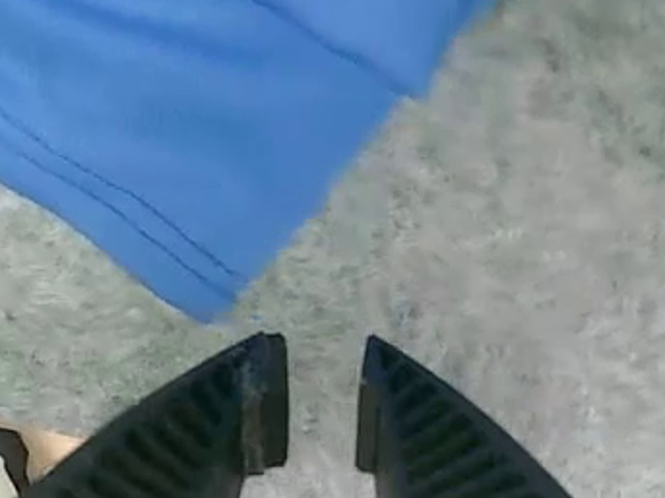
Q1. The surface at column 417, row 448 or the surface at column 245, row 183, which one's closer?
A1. surface at column 417, row 448

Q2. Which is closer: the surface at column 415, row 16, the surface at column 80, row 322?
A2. surface at column 415, row 16

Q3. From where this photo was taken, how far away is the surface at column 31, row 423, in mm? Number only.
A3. 248

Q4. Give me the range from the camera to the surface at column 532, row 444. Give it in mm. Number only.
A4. 254

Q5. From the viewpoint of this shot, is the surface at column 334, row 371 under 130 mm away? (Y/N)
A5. N.

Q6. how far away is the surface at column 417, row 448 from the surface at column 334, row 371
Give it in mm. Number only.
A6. 136

